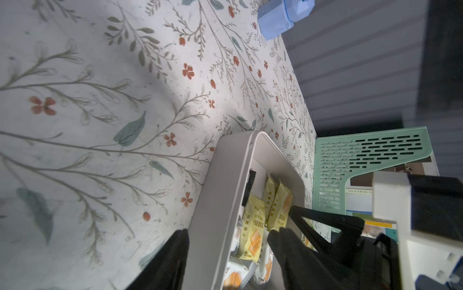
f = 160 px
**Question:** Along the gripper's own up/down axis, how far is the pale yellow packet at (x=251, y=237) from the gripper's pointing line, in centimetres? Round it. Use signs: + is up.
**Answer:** -12

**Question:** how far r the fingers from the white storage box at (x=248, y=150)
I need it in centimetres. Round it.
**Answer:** 10

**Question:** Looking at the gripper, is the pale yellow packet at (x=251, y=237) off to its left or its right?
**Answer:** right

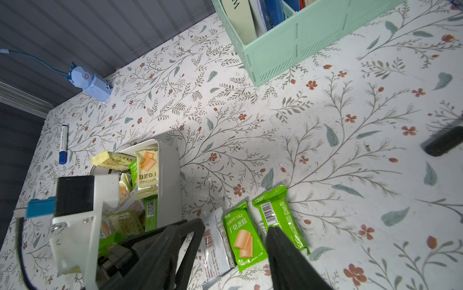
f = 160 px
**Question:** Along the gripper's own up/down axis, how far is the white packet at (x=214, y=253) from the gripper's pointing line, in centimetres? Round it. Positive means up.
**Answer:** -17

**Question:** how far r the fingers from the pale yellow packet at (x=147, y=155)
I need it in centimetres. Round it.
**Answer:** 24

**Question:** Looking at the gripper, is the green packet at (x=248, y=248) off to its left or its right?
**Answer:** right

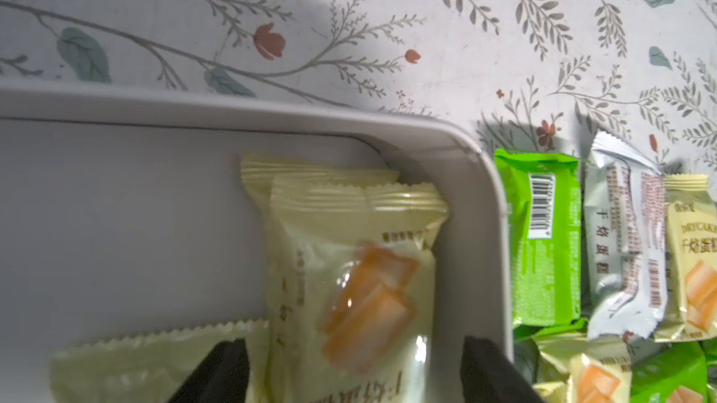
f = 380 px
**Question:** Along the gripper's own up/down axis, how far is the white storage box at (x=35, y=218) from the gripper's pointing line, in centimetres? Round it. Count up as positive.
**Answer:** +3

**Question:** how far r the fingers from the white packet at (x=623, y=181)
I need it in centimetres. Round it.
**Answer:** 15

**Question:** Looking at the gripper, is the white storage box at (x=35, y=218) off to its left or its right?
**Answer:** left

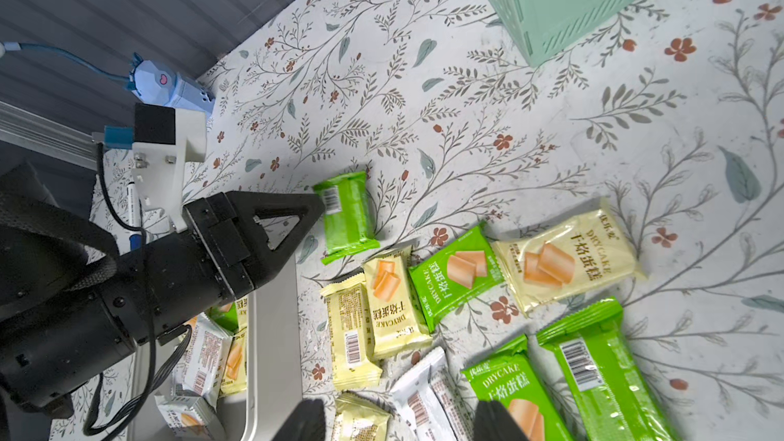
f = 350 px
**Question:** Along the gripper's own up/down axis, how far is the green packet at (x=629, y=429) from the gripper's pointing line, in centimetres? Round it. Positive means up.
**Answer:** -10

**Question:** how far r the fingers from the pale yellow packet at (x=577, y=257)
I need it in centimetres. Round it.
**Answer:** 18

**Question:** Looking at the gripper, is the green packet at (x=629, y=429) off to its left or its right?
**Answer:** right

